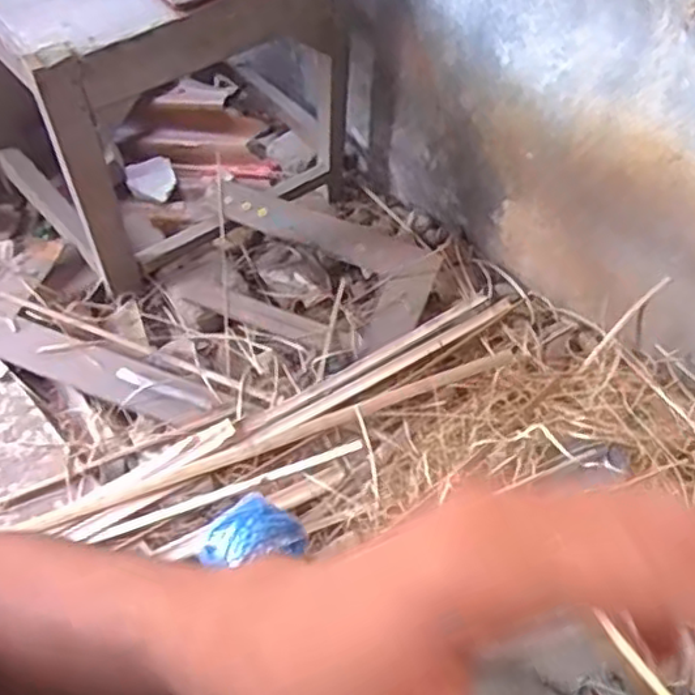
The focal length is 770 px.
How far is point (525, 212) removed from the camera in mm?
1085

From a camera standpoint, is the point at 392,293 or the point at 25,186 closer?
the point at 392,293

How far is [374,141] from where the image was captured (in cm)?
128.2

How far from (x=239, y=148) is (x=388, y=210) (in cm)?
30.5

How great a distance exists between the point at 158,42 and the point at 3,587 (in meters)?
0.705

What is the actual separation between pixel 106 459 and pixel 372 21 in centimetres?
69.6

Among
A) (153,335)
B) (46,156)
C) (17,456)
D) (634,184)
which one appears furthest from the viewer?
(46,156)

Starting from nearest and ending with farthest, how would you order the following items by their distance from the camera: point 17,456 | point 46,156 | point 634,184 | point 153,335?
point 634,184 → point 17,456 → point 153,335 → point 46,156

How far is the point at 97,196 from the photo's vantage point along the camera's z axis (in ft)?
3.488

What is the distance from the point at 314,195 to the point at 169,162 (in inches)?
11.04

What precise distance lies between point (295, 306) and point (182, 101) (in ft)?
1.653

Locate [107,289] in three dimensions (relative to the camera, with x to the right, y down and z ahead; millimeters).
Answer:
(-359, -89, 1190)

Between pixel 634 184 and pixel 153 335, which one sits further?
pixel 153 335

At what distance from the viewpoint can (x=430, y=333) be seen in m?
1.087

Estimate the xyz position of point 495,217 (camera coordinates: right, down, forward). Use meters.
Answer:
(0.223, -0.195, 1.138)

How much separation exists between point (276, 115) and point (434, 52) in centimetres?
48.1

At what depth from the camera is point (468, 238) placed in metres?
1.193

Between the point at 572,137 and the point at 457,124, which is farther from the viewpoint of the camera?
the point at 457,124

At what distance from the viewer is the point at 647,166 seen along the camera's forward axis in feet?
2.883

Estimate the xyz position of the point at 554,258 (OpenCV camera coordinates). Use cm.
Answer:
(30.3, -13.1, 110.5)

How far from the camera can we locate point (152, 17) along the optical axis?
2.901ft

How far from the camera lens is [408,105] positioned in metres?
1.153

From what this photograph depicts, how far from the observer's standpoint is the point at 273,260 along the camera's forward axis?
124.4cm
